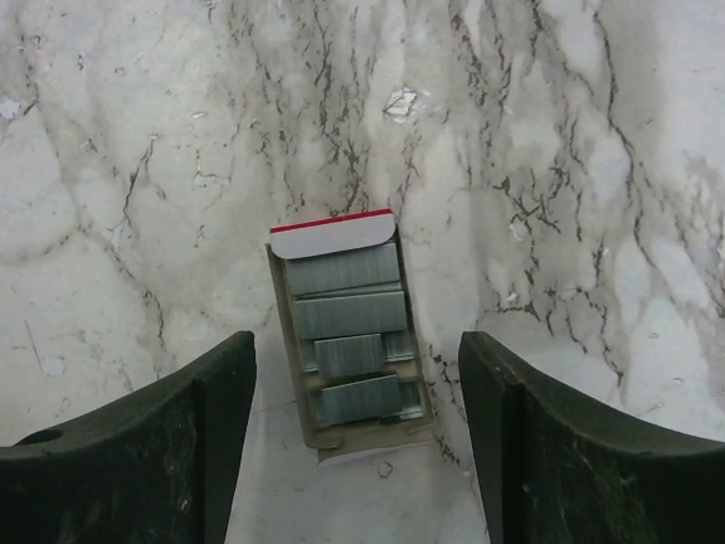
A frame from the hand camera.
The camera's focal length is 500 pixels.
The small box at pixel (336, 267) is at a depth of 0.153 metres.
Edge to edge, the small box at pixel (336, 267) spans 0.040 metres.
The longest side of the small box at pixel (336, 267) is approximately 0.074 metres.
